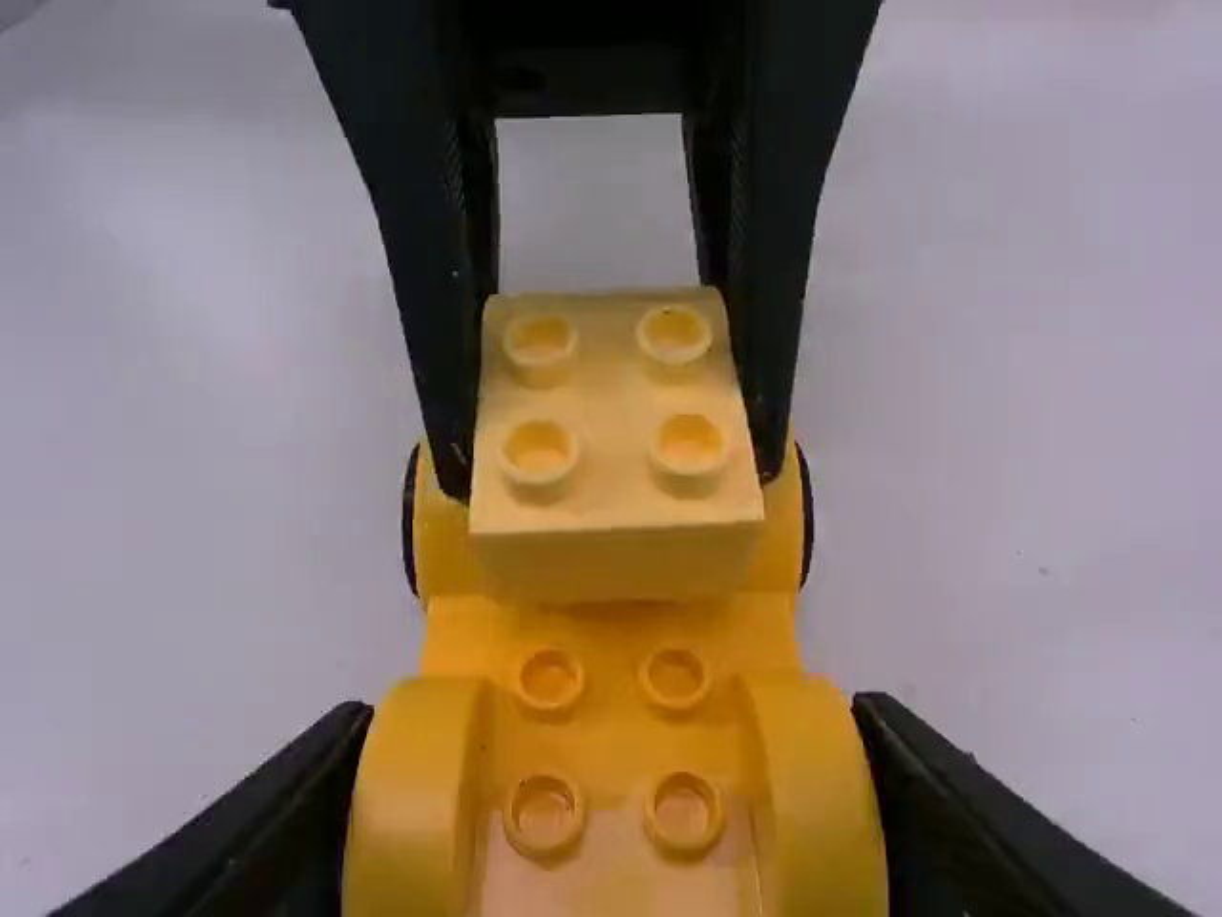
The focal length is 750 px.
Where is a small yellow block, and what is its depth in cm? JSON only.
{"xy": [613, 482], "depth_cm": 8.8}
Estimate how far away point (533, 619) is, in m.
0.10
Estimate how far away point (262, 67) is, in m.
0.27
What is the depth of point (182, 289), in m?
0.19
